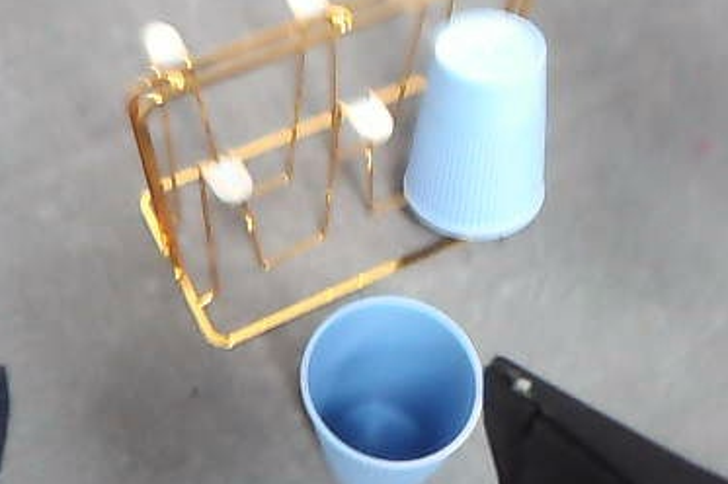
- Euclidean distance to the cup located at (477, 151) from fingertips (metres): 0.377
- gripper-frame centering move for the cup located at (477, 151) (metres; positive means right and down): 0.125, 0.066
